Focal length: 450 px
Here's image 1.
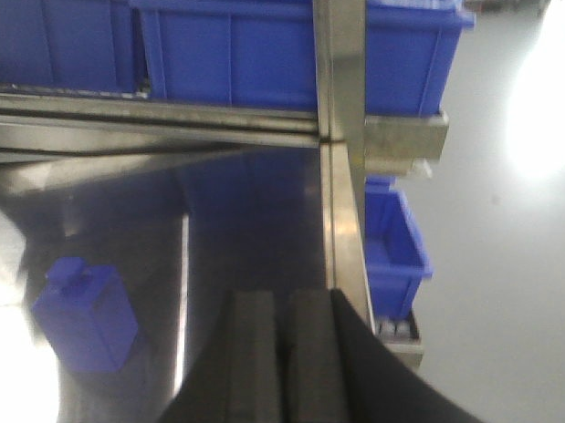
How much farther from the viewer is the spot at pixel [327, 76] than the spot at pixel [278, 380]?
499 millimeters

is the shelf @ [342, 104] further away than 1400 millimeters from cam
no

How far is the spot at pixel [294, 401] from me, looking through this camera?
82 millimeters

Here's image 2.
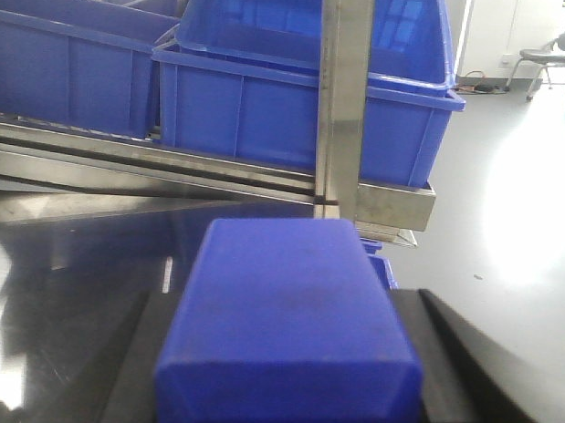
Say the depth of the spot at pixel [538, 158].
2748 millimeters

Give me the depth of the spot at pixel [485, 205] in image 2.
2211 millimeters

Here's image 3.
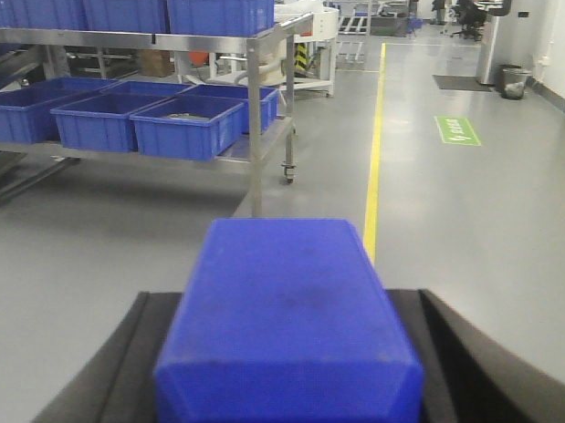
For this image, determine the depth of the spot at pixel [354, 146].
3025 millimeters

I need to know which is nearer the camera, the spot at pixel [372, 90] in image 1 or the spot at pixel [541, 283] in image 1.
the spot at pixel [372, 90] in image 1

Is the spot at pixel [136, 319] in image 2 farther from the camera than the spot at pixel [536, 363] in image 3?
no

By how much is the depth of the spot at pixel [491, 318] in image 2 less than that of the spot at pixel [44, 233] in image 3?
540 millimeters

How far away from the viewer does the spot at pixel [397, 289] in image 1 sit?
1137 millimeters

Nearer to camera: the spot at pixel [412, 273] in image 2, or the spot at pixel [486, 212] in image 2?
the spot at pixel [412, 273] in image 2

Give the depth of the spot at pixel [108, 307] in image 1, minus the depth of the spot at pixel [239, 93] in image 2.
-354 millimeters

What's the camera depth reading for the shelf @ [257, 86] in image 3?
1687 millimeters

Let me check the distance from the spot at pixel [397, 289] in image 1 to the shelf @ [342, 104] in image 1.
667 millimeters

